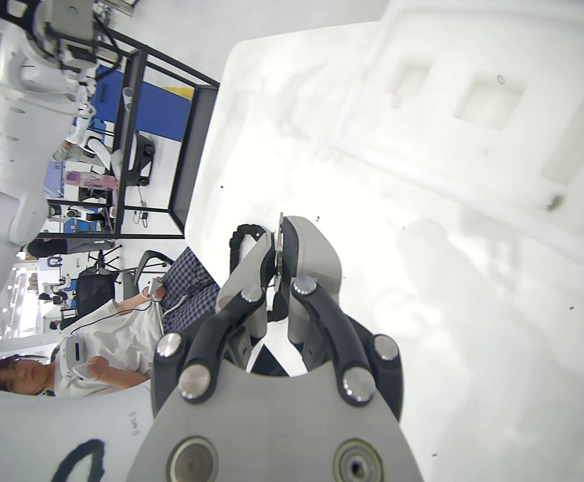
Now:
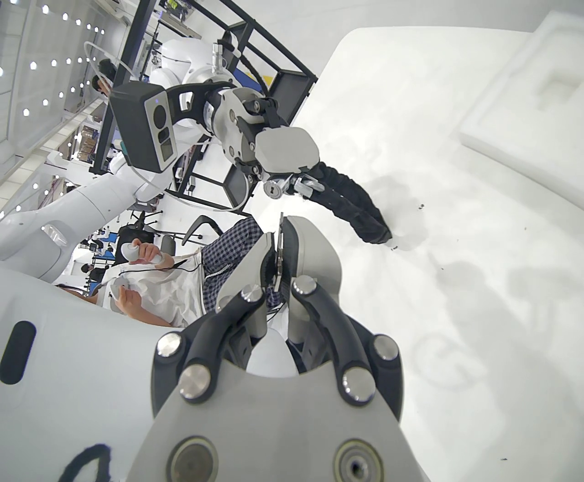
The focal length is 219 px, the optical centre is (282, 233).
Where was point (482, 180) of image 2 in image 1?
[361, 184]
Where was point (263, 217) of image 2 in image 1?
[197, 245]
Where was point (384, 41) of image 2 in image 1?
[264, 52]
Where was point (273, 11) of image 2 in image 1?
[188, 20]
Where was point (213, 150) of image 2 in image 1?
[158, 172]
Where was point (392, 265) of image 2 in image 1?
hidden
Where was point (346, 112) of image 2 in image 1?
[245, 129]
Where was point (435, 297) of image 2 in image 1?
[344, 304]
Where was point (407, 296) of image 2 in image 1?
hidden
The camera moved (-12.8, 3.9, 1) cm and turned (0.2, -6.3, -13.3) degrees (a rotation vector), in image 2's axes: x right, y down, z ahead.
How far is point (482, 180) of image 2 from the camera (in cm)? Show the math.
Same point in image 1: (361, 184)
Lens distortion: too large to triangulate
Depth ≈ 29.5 cm
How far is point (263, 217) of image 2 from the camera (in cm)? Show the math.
Same point in image 1: (197, 245)
Lens distortion: small
Corrected for the turn = (197, 245) rotated by (-0.2, 6.3, 13.3) degrees = (223, 229)
Parallax in x = 223 − 263 = -40 px
Pixels from centre = 223 − 282 = -59 px
Depth = (focal length × move right − pixels from centre × move ahead) / parallax = (219 × (-12.8) − (-59) × 1) / (-40) = (-2803.2 − (-59)) / (-40) = -2744.2 / (-40) = 68.6 cm
